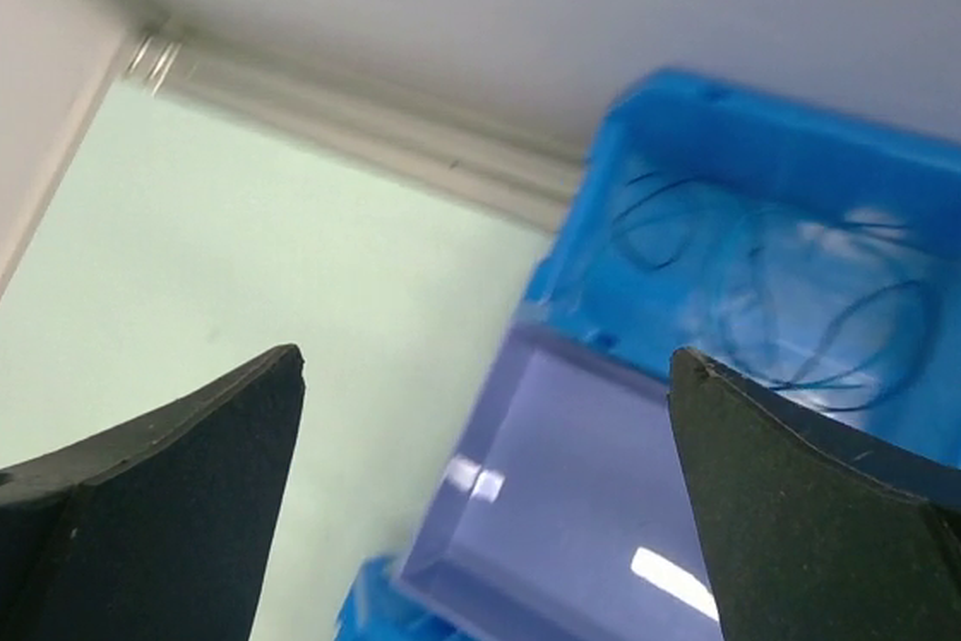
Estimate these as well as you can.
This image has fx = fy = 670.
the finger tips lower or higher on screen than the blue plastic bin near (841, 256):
lower
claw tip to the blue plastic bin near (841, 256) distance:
13.4 in
